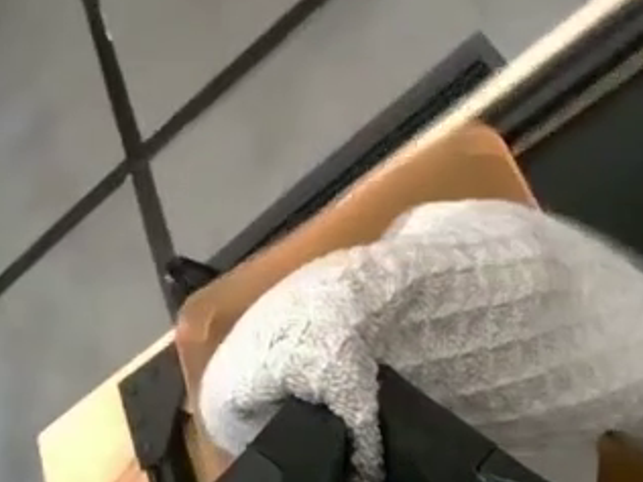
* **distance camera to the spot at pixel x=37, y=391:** 1.83 metres
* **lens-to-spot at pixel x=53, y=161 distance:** 2.09 metres
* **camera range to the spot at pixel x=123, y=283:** 1.75 metres
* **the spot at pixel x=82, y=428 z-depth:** 0.46 metres
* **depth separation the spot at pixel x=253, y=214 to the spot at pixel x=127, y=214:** 0.24 metres
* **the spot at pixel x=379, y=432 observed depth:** 0.08 metres
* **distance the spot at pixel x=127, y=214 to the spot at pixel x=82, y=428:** 1.43 metres
